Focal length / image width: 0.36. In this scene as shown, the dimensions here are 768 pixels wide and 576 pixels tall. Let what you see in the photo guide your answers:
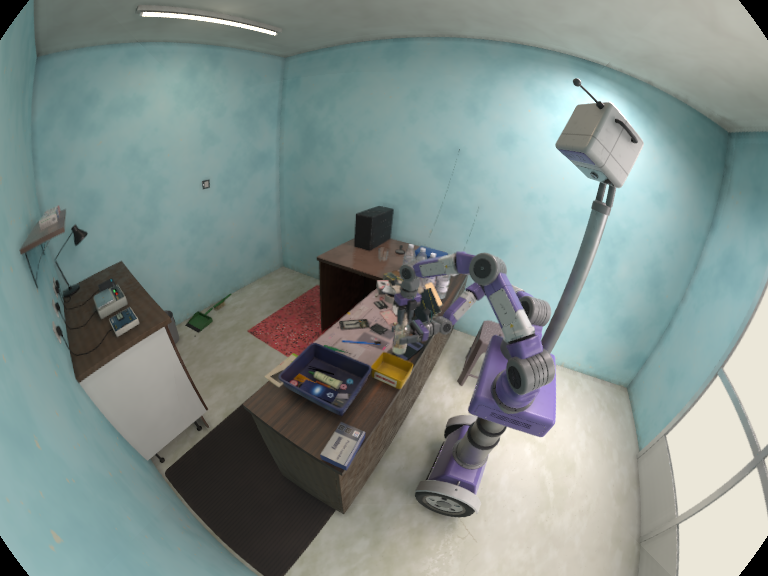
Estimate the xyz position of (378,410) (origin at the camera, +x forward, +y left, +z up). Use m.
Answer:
(0.987, 0.021, -0.470)

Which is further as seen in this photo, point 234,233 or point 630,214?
point 234,233

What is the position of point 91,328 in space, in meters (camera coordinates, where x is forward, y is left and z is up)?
(0.862, 1.566, -0.217)

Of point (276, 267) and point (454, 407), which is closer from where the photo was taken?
point (454, 407)

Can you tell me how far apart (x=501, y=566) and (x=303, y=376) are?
1517 millimetres

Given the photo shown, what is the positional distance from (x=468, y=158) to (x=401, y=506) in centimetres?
247.1

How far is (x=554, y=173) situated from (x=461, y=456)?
79.36 inches

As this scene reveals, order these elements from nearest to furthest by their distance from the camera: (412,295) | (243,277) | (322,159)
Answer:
(412,295) → (322,159) → (243,277)

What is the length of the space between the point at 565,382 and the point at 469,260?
2177mm

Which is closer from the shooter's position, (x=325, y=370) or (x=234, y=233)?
(x=325, y=370)

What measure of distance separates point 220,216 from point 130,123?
1366mm

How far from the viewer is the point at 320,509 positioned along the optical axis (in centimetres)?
114.9

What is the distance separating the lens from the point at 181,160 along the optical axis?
1.800 metres

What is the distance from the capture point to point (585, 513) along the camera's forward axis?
1.016m

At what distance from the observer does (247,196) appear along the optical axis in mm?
2655

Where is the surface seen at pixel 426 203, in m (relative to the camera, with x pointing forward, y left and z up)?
(2.317, -0.372, 0.740)

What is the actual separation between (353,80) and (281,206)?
1.728m

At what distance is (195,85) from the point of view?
1.560 metres

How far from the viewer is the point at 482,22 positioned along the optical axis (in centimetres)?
116.9

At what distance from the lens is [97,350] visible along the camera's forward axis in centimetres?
76.7

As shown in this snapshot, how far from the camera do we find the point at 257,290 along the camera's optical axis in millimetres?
2995

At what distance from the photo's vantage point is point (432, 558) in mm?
929

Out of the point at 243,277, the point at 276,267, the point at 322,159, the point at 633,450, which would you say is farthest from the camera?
the point at 276,267
